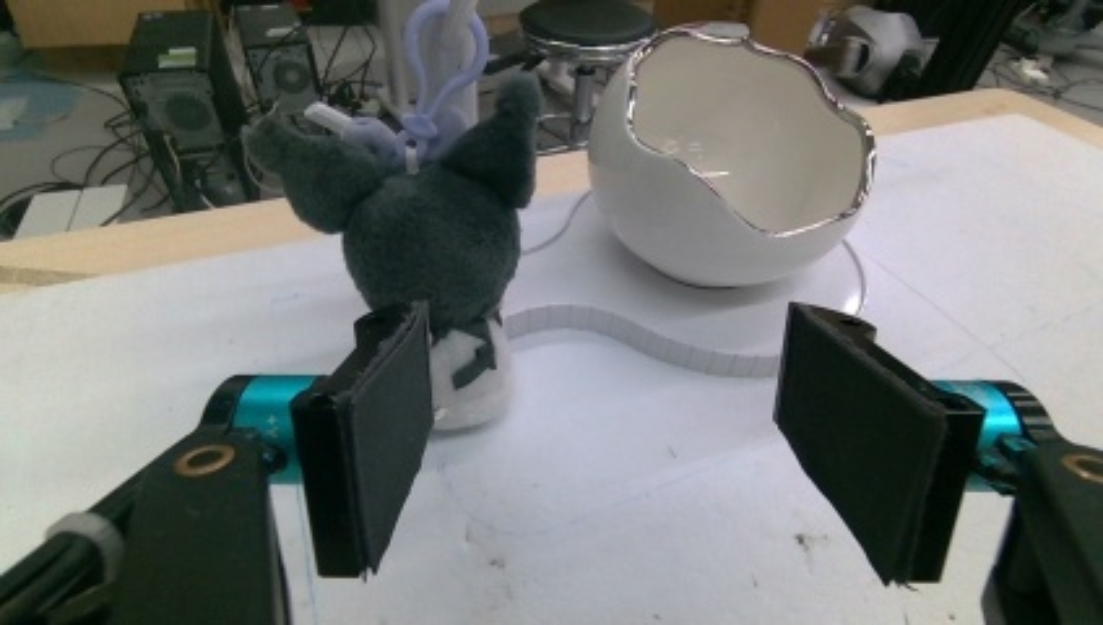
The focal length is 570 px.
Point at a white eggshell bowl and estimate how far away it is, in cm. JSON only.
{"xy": [729, 162], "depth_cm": 31.8}
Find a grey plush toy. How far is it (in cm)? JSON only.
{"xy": [422, 240], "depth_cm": 18.3}
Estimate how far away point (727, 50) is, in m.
0.279
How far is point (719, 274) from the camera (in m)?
0.262
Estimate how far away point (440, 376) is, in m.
0.205
